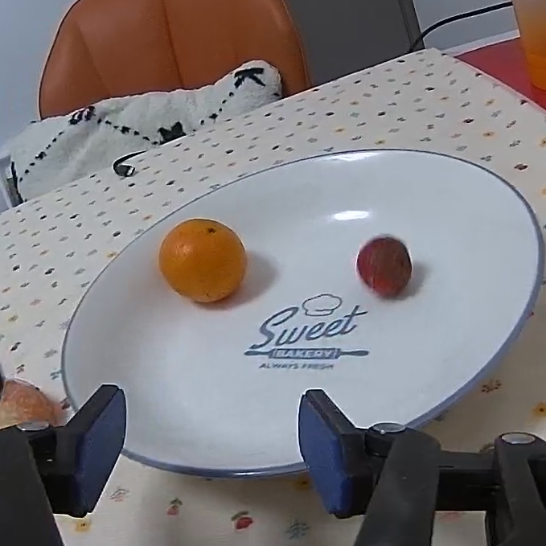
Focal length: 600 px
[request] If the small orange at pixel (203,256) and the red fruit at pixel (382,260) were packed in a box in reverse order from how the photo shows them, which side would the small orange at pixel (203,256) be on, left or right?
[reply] right
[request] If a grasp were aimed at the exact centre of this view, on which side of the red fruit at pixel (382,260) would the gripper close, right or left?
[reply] left
